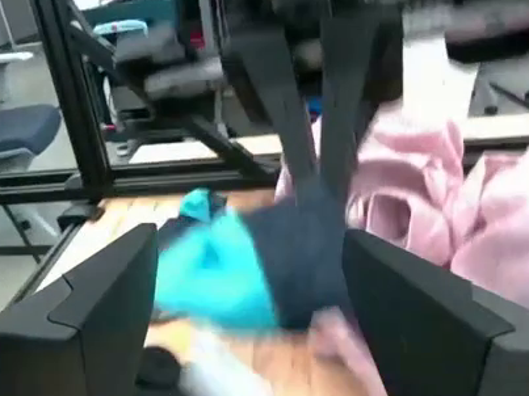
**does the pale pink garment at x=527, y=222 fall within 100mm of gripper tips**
No

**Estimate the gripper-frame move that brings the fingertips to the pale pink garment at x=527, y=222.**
Right by 133mm, down by 33mm and forward by 78mm

